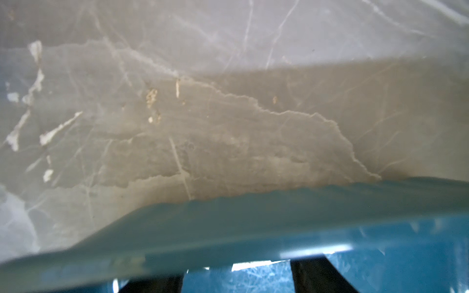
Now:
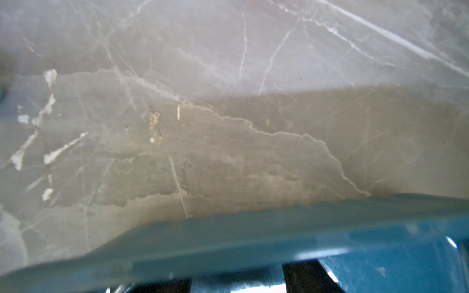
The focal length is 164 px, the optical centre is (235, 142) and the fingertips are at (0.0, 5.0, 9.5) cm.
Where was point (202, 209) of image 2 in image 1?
[205, 191]
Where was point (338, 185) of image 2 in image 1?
[347, 168]
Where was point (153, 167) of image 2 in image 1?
[152, 148]
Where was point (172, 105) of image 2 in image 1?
[170, 81]
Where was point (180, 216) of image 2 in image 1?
[183, 197]
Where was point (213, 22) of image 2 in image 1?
out of view
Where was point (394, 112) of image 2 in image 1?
[416, 88]
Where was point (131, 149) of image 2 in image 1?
[129, 130]
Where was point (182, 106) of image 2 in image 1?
[181, 82]
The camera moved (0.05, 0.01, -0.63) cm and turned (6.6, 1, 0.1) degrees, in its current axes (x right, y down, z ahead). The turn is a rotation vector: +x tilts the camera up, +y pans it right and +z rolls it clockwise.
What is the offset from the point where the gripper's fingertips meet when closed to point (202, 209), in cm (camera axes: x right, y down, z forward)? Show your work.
Match in image 1: (205, 191)
Lens distortion: small
With the camera's turn undone = (205, 191) rotated by (-6.6, -1, -0.1) degrees = (201, 213)
Shift in y = 213 - 209 = 4 px, too small to triangulate
Estimated depth ≈ 9.9 cm
Right of the camera ≈ -2.0 cm
Down from the camera ≈ 3.8 cm
From the fingertips = (right, down, depth) - fingertips = (-2.0, 3.8, 9.9) - (0.0, 5.0, 9.5) = (-2.0, -1.2, 0.4) cm
Between the fingers? maybe
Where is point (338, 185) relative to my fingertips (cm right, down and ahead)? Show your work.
Match in image 1: (347, 168)
Lens distortion: small
With the camera's turn undone = (347, 168) rotated by (-6.6, -1, -0.1) degrees = (346, 187)
Shift in x = 346 - 338 = 8 px, too small to triangulate
Estimated depth ≈ 10.4 cm
Right of the camera = (x - centre x) · depth / focal length = (338 - 235) · 10.4 / 164 = 6.5 cm
Down from the camera = (y - centre y) · depth / focal length = (185 - 142) · 10.4 / 164 = 2.7 cm
From the fingertips = (right, down, depth) - fingertips = (6.5, 2.7, 10.4) - (0.0, 5.0, 9.5) = (6.5, -2.3, 0.9) cm
Between the fingers? no
